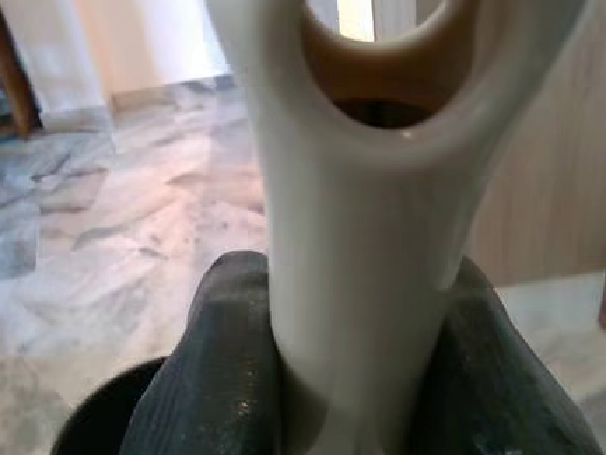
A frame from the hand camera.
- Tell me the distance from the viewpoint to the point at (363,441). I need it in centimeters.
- 7.6 centimeters.
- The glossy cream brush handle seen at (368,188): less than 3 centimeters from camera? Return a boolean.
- False
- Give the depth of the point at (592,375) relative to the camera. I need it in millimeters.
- 1028 millimeters.
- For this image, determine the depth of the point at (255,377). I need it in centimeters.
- 6.2 centimeters.
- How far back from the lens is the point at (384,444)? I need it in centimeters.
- 7.6 centimeters.
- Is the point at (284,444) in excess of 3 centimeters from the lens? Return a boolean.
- True
